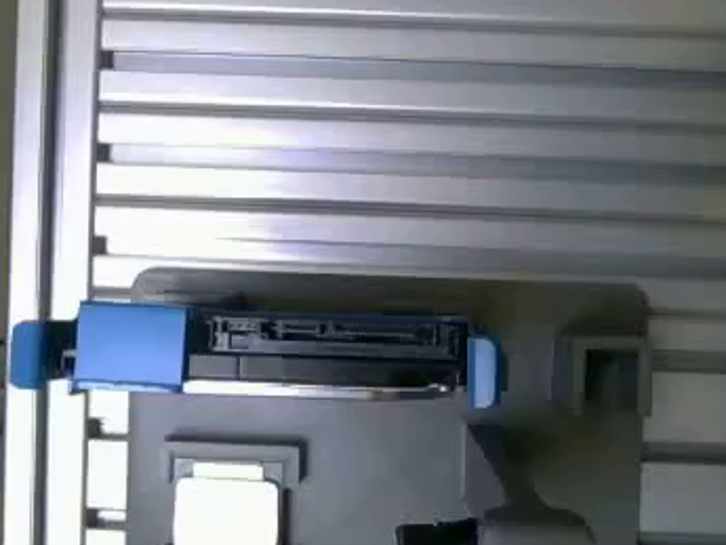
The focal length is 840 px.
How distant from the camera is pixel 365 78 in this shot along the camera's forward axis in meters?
0.366

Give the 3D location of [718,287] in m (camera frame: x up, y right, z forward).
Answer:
(-0.006, 0.153, 0.357)

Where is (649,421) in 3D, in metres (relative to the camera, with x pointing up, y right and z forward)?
(-0.065, 0.124, 0.357)

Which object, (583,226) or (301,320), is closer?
(301,320)

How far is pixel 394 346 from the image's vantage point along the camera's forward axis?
0.207 metres

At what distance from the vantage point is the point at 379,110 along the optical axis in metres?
0.365

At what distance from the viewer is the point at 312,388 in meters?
0.207

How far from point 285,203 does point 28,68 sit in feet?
0.424

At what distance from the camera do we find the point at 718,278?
1.172ft

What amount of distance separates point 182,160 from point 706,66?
9.08 inches

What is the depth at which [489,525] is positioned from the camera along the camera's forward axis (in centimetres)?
21.5

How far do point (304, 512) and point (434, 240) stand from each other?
0.426 ft

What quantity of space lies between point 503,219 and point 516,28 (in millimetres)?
83

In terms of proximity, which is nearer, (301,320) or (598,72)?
(301,320)

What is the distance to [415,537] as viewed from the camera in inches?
6.31

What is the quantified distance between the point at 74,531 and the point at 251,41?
229 mm

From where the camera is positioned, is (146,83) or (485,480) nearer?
(485,480)

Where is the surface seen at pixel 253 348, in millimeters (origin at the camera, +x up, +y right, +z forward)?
(-19, -27, 206)

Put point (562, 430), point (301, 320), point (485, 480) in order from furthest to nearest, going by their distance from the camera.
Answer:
1. point (562, 430)
2. point (485, 480)
3. point (301, 320)

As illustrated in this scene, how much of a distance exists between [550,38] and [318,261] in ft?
0.456

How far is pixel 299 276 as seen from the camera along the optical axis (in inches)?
14.31

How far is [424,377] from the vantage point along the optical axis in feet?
0.673

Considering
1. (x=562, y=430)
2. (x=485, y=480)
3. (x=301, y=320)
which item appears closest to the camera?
(x=301, y=320)
